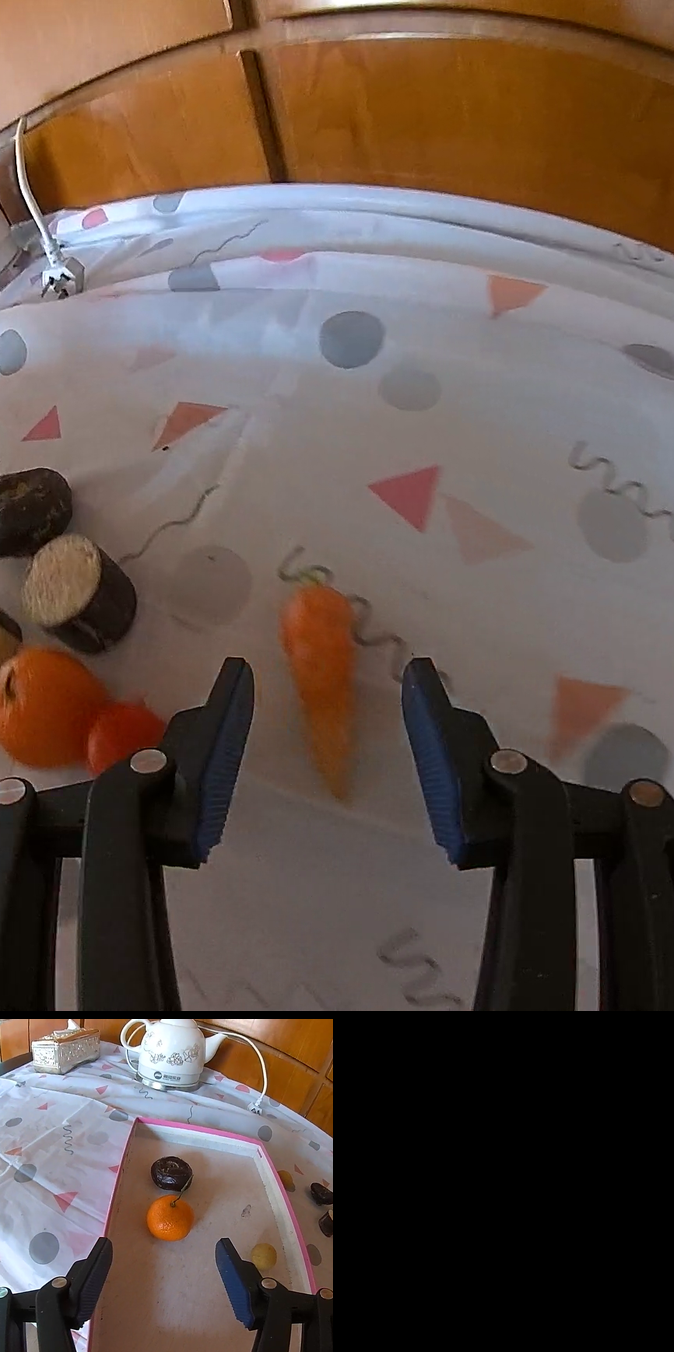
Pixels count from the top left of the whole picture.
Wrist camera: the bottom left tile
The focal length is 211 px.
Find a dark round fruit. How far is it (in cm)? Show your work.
Pixel: (171, 1173)
Opposite edges: (151, 1166), (191, 1181)
Span in pixels = √((191 - 151)² + (1181 - 1166)²) = 43 px
True span ≈ 4.5 cm
Depth = focal length × true span / span in pixels = 211 × 4.5 / 43 = 22.1 cm
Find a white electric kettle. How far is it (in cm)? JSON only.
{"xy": [172, 1054], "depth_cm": 36.2}
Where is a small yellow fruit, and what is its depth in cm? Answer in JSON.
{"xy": [264, 1256], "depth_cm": 16.9}
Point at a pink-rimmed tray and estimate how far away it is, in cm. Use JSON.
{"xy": [289, 1208], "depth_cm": 20.6}
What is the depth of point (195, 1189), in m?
0.24
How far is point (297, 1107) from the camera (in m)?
0.45
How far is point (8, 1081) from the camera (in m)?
0.37
